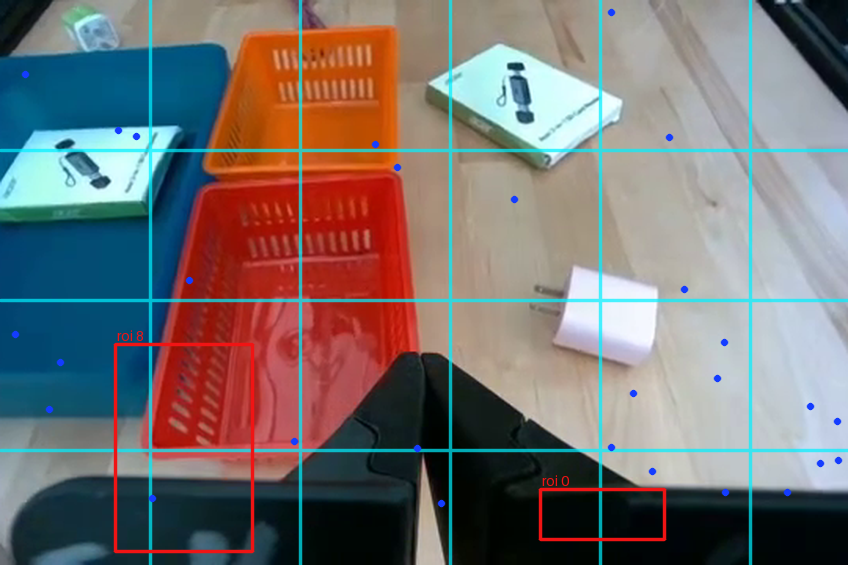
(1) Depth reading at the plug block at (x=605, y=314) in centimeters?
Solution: 25
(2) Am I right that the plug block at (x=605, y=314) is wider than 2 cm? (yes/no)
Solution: Yes
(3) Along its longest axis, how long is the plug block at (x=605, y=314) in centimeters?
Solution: 6
